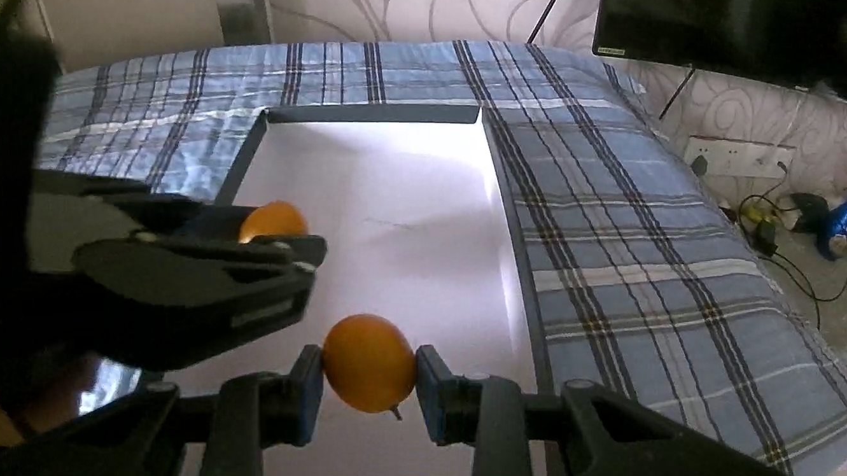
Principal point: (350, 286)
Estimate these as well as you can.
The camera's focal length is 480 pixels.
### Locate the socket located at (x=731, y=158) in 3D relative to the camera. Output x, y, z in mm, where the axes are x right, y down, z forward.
(741, -168, 738)

